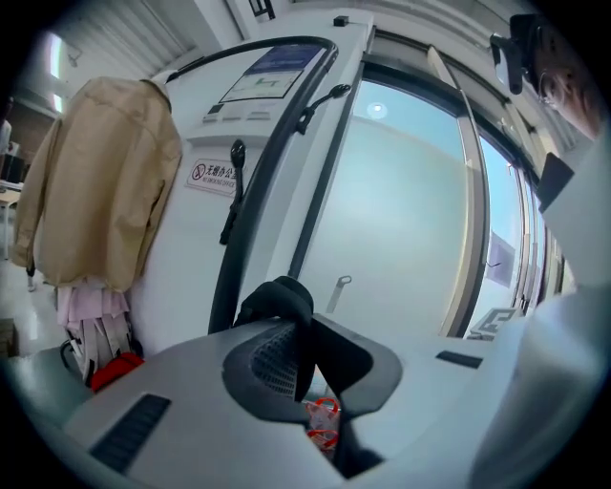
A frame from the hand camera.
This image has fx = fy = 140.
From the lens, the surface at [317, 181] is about 57.7 cm away.
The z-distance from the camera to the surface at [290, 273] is 58.2 cm.
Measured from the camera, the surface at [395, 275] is 62.5 cm away.
